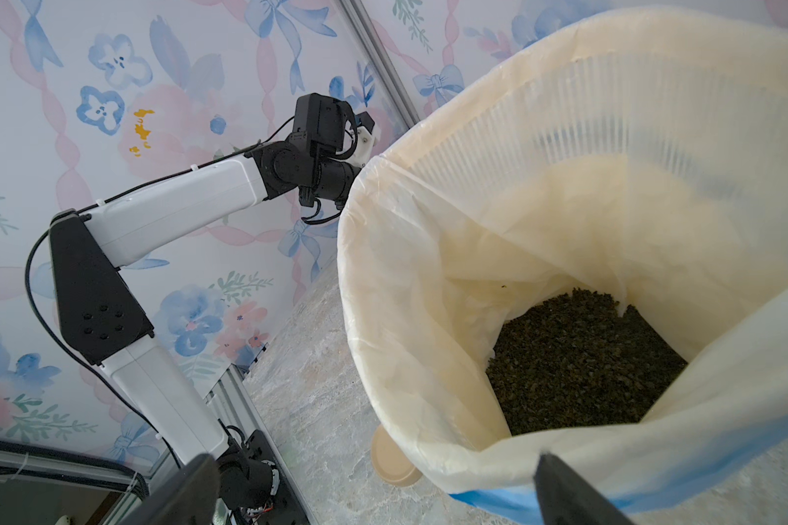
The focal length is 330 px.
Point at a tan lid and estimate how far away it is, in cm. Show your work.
Pixel: (393, 465)
Opposite edges: (372, 441), (409, 485)
Apparent span = sqrt((409 - 372)**2 + (485 - 441)**2) = 57 px
Physical span ~ 7.8 cm
Distance = focal length * physical span / apparent span = 330 * 7.8 / 57 = 45.2 cm
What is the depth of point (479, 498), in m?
0.147
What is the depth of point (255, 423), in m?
0.645
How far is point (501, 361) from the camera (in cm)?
42.7
